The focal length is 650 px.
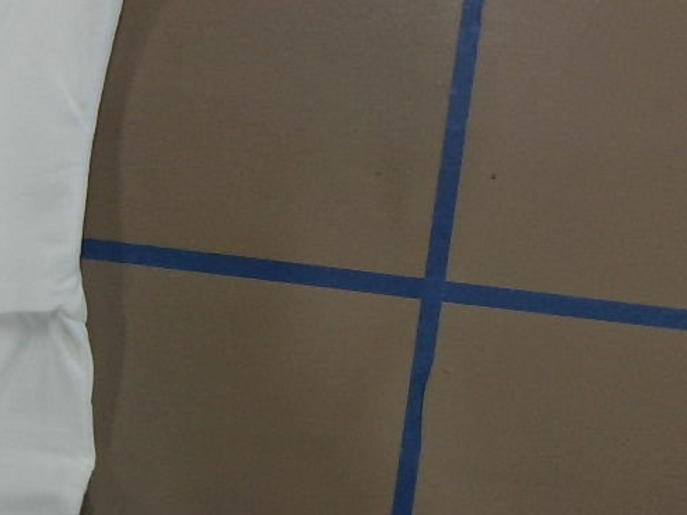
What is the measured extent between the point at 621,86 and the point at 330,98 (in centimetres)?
13.8

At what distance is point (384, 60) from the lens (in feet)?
1.000

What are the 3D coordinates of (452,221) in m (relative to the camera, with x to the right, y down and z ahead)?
(0.052, -0.017, 0.309)

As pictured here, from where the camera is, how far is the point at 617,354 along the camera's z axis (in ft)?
1.030

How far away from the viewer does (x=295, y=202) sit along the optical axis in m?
0.306

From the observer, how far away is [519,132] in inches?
12.13

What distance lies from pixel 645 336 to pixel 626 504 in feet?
0.271

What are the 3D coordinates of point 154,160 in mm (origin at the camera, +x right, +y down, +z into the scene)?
(-89, -46, 304)

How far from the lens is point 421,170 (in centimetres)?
30.7

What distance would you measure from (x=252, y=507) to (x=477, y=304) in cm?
14.6

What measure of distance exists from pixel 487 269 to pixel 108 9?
0.214 m

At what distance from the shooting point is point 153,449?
309 millimetres

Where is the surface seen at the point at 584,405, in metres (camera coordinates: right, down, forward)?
(0.116, 0.071, 0.315)

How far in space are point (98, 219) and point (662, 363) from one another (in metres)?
0.278

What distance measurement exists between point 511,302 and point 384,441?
0.090m

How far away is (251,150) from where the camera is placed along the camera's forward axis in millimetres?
305

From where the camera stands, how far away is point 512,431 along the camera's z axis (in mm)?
314

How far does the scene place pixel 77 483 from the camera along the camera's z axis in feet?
0.989
